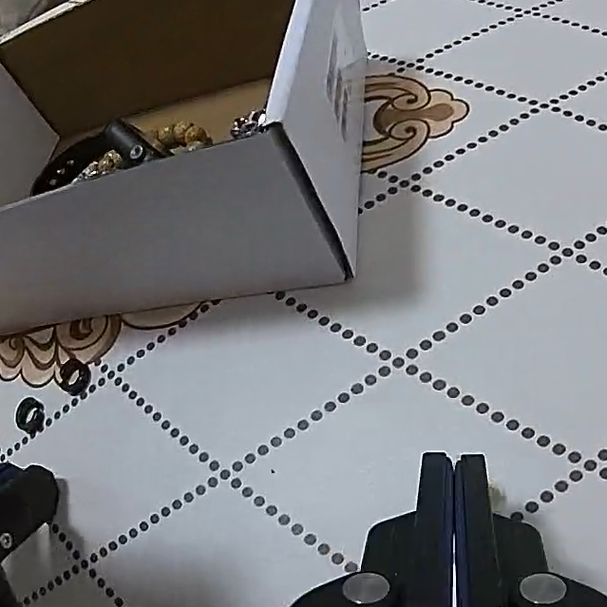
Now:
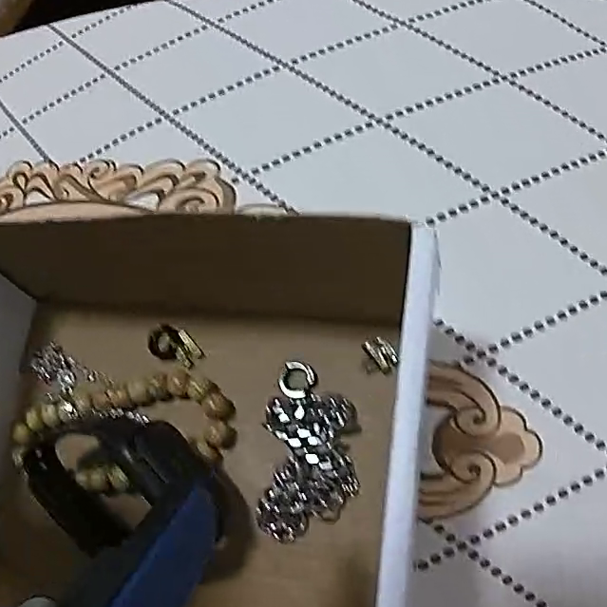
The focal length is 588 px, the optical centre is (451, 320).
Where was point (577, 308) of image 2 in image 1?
[488, 28]
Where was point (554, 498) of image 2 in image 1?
[485, 138]
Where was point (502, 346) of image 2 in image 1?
[427, 57]
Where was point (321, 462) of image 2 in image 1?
hidden
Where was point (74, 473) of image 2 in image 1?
hidden
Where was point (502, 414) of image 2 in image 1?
[432, 94]
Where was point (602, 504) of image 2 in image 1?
[532, 136]
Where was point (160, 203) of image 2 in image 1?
hidden
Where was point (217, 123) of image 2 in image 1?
hidden
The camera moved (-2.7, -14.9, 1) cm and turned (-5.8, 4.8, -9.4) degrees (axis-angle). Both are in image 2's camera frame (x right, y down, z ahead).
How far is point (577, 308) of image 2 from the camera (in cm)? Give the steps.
Match in image 1: (488, 28)
Lens distortion: too large to triangulate
Depth ≈ 21.9 cm
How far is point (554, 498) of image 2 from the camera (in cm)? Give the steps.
Match in image 1: (485, 138)
Lens distortion: too large to triangulate
Depth ≈ 19.4 cm
